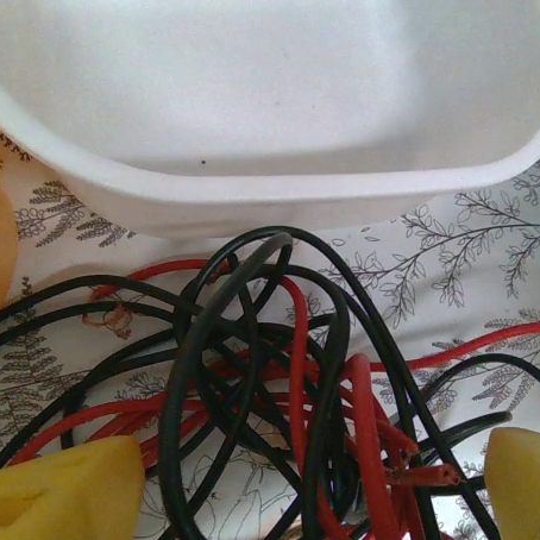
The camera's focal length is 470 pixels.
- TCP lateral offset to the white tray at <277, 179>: Left by 0.8 centimeters
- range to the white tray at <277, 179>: 10.2 centimeters
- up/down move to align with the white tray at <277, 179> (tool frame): Up by 4.8 centimeters
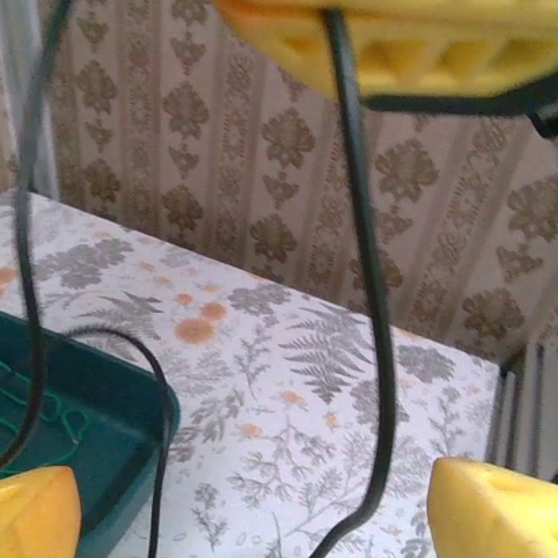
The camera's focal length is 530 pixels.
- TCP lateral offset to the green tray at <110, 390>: Left by 11.4 centimeters
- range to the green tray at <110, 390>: 44.2 centimeters
